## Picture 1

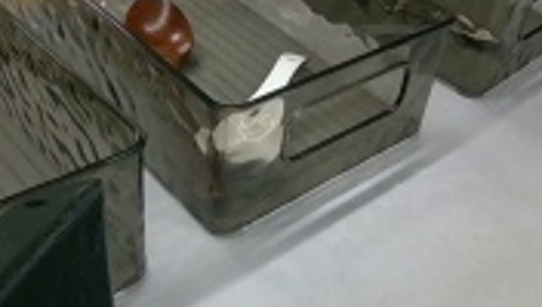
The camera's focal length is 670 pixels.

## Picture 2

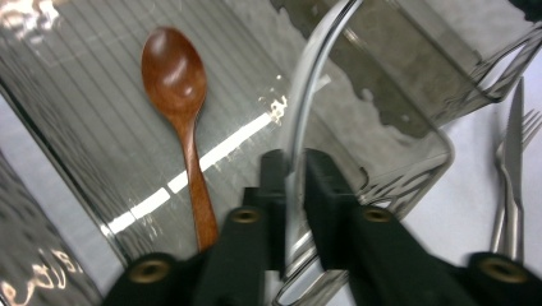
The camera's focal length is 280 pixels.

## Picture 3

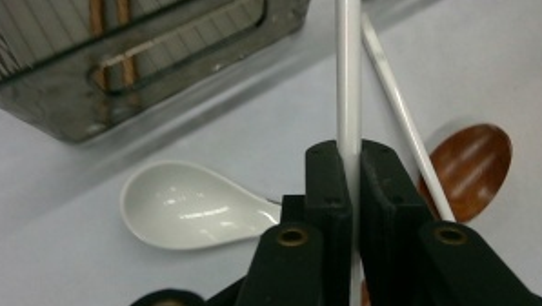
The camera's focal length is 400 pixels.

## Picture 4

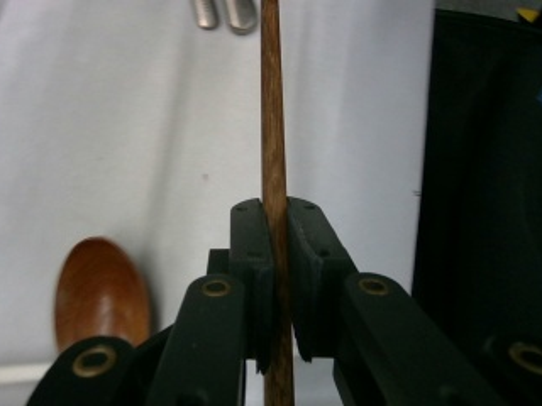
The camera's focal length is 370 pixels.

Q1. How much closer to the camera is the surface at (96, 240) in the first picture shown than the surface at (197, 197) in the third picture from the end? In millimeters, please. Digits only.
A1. 79

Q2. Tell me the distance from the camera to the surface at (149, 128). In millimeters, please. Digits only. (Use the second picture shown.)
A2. 185

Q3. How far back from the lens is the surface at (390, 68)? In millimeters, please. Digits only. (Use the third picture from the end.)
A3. 200

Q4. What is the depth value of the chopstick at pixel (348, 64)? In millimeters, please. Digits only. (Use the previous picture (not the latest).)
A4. 88

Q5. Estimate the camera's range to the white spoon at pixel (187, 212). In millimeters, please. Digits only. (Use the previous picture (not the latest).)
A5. 208

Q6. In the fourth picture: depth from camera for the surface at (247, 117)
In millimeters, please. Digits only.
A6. 191

